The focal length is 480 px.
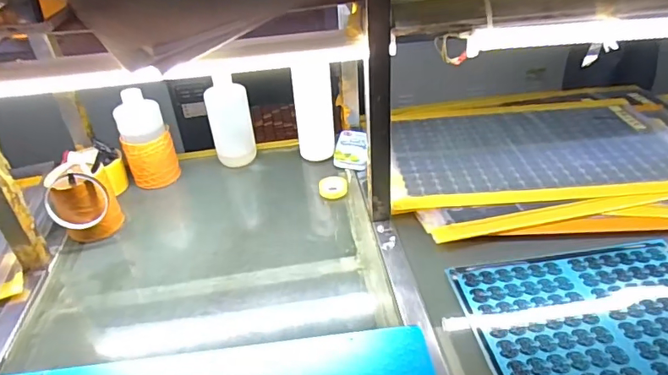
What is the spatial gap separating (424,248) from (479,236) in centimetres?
8.2

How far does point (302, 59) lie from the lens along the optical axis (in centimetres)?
79.6

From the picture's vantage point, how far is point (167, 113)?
0.814 metres

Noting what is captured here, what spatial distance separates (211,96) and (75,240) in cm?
31.0

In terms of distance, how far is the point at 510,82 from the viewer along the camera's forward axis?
1.724 metres

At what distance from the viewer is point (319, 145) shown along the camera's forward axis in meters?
0.860

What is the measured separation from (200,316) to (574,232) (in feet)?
1.701

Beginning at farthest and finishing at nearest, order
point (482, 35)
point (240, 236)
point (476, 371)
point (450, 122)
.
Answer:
1. point (450, 122)
2. point (240, 236)
3. point (482, 35)
4. point (476, 371)

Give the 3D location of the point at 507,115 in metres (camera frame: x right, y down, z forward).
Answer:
(0.351, -0.146, 0.965)

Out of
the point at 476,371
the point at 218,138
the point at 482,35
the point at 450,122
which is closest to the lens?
the point at 476,371

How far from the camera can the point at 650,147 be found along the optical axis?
0.825m

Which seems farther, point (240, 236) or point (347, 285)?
point (240, 236)

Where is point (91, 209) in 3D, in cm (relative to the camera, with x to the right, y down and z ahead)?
(-35.0, 3.2, 69.0)

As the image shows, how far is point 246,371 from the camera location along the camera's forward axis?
0.529 metres

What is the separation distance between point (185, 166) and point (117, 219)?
17.0 centimetres

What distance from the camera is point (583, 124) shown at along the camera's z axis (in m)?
0.904

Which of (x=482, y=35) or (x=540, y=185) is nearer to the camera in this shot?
(x=482, y=35)

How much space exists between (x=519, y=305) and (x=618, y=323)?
106 mm

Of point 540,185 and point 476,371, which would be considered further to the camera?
point 540,185

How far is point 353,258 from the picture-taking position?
0.665 meters

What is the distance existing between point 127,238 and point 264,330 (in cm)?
42.0

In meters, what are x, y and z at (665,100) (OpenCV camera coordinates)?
(0.666, -0.176, 0.960)

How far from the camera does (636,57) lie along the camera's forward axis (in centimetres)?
163.1
